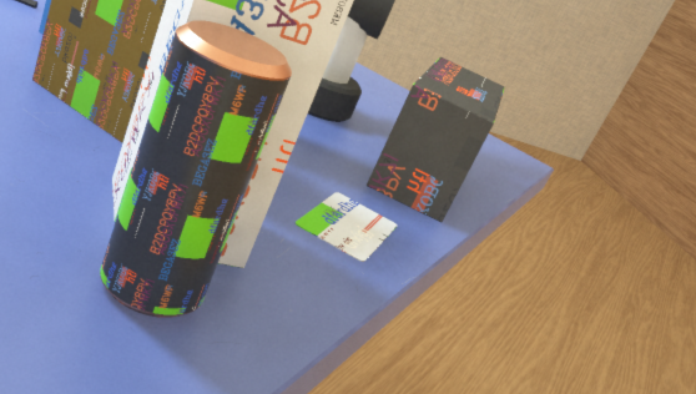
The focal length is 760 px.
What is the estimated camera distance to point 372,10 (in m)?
0.70

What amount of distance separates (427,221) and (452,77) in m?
0.14

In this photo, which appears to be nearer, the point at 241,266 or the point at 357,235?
the point at 241,266

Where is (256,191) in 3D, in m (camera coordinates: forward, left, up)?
(0.410, 0.050, 0.003)

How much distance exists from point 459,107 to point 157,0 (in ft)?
0.79

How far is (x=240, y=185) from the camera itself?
1.120 ft

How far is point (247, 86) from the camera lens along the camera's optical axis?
31.3 cm

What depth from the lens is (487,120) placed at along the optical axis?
1.926ft

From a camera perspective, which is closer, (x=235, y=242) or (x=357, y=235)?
(x=235, y=242)

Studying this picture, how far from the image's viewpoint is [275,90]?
32.3 centimetres

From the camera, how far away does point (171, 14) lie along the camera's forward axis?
39.6 centimetres

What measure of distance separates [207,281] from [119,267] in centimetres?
4.3

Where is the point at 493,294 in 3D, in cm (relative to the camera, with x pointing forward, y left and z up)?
(236.2, -44.8, -30.3)

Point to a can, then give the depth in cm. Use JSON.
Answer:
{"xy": [192, 167], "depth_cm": 32.4}

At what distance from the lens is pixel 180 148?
0.32m

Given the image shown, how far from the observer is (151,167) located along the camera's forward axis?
33.0 cm

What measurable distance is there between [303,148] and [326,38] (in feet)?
0.89

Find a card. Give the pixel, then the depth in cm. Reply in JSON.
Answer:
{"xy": [347, 226], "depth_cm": 53.9}
